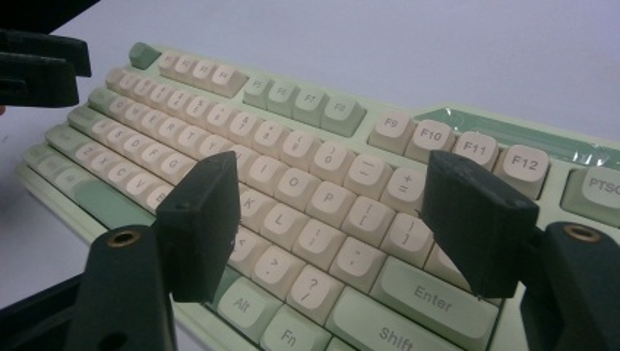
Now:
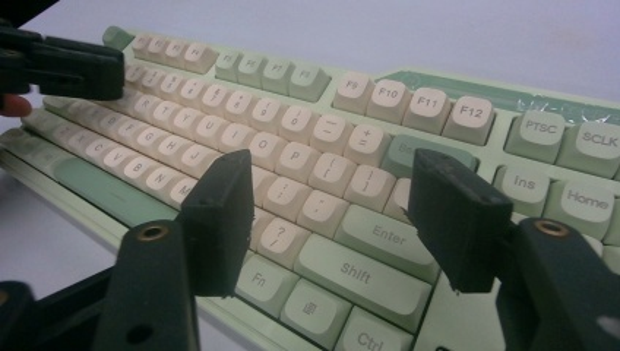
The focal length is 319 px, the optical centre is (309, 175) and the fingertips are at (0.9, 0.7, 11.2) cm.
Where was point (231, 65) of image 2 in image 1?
[261, 91]
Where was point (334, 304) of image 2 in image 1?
out of view
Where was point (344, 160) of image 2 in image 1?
[382, 206]
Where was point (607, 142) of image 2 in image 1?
out of view
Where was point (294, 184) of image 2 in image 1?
[327, 230]
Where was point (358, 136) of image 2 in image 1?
[398, 181]
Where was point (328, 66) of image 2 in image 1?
[365, 100]
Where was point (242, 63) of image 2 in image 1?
[272, 90]
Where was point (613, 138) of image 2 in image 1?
out of view
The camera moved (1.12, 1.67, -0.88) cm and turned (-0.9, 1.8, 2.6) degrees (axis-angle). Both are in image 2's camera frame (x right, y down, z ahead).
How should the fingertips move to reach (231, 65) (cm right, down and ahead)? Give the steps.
Match in image 1: (261, 91)
Lens distortion: small
Corrected for the turn = (261, 91) rotated by (0.9, -1.8, -2.6) degrees = (247, 88)
Shift in y = 88 - 65 = 23 px
Pixels from centre = 88 - 175 = -87 px
Depth = (focal length × move down - pixels from centre × move ahead) / shift = (319 × 1.67 - (-87) × (-0.88)) / 23 = (532.73 - 76.56) / 23 = 456.17 / 23 = 19.8 cm
Right of the camera = (x - centre x) × depth / focal length = (231 - 309) × 19.8 / 319 = -4.8 cm
Down from the camera = (y - centre y) × depth / focal length = (65 - 175) × 19.8 / 319 = -6.8 cm
From the fingertips = (right, down, depth) - fingertips = (-4.8, -6.8, 19.8) - (0.9, 0.7, 11.2) = (-5.7, -7.5, 8.6) cm
Between the fingers? no
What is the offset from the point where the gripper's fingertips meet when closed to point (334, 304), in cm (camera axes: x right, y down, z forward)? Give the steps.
Match in image 1: out of view, so can't triangulate
Depth by eye ≈ 11.4 cm
Right of the camera = (x - centre x) × depth / focal length = (334 - 309) × 11.4 / 319 = 0.9 cm
Down from the camera = (y - centre y) × depth / focal length = (304 - 175) × 11.4 / 319 = 4.6 cm
From the fingertips = (right, down, depth) - fingertips = (0.9, 4.6, 11.4) - (0.9, 0.7, 11.2) = (0.0, 3.9, 0.2) cm
Between the fingers? no
